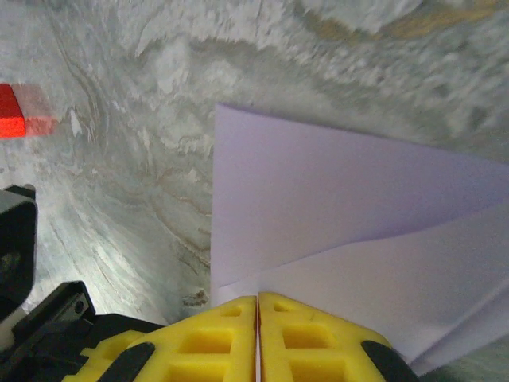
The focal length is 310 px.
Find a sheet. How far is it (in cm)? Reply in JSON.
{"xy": [334, 207], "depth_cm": 7.0}
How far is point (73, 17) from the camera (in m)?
0.164
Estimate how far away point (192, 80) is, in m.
0.099
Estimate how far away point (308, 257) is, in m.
0.078
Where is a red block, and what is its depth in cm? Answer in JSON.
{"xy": [11, 113], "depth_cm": 34.0}
